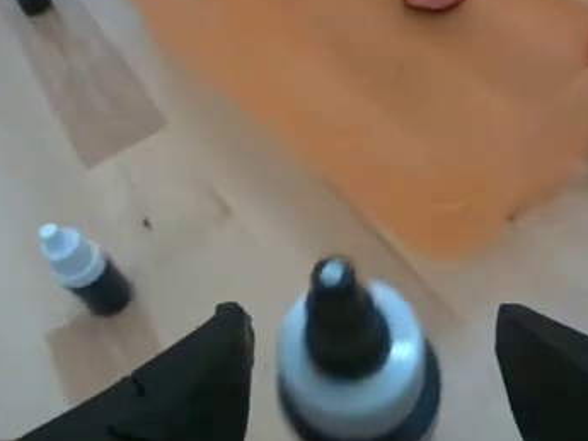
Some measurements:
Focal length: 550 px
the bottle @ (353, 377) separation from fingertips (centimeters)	1.8
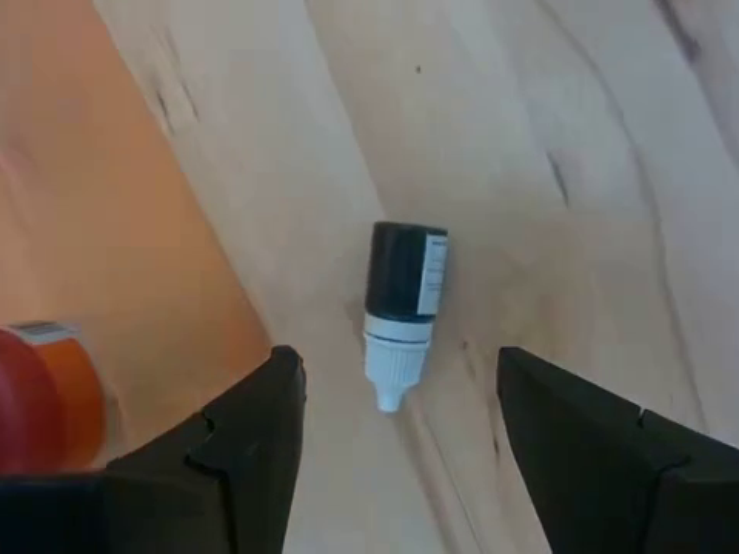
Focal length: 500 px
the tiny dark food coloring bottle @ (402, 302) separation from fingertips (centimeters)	2.0
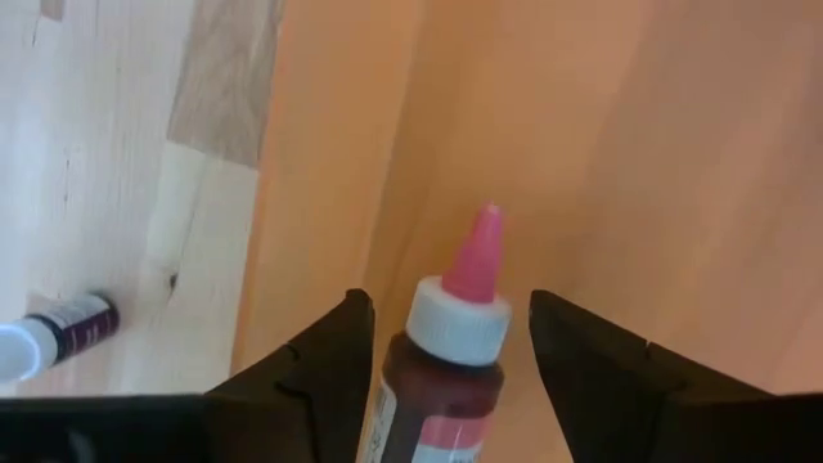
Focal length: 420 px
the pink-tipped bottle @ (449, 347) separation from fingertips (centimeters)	1.1
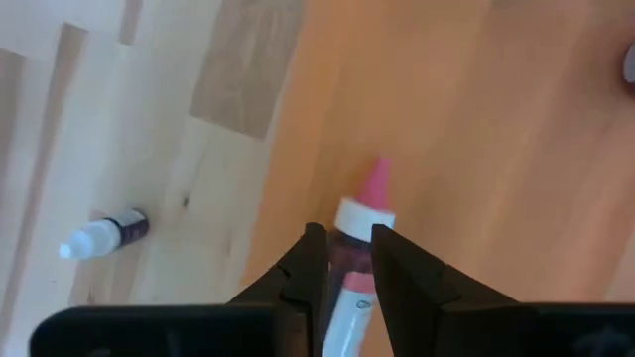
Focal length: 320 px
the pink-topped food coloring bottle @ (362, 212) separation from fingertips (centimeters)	3.9
